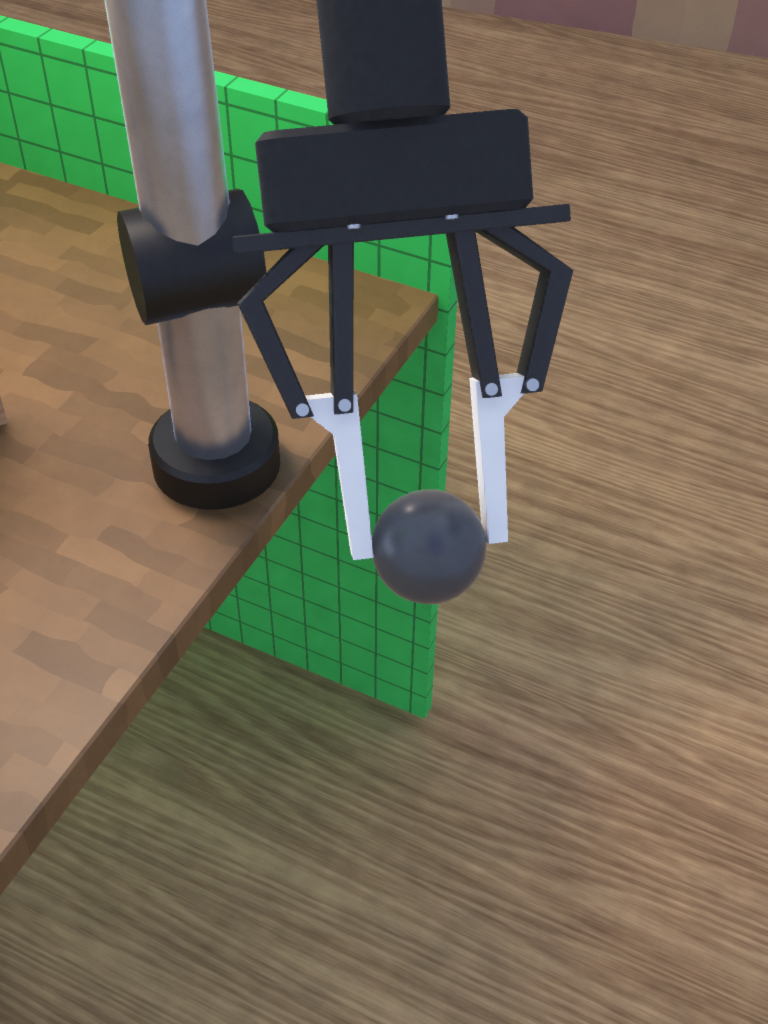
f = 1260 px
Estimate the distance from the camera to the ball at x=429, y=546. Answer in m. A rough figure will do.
Approx. 0.4m

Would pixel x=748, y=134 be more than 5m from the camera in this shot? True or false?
False

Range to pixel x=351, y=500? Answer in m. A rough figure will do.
Approx. 0.5m

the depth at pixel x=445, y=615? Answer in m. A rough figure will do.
Approx. 1.7m

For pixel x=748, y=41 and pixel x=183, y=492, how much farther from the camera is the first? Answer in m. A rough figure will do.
Approx. 1.9m

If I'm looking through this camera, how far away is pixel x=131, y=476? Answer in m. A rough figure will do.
Approx. 0.9m

